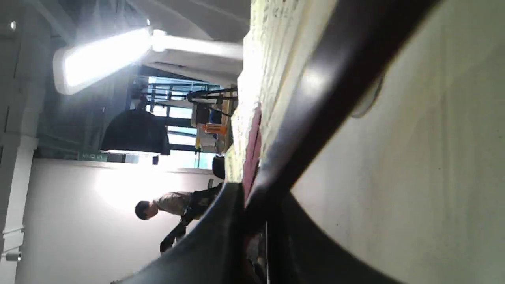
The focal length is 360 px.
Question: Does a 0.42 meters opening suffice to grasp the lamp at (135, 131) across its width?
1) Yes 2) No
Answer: 2) No

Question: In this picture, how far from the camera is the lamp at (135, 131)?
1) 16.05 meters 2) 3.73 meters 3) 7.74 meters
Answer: 2) 3.73 meters

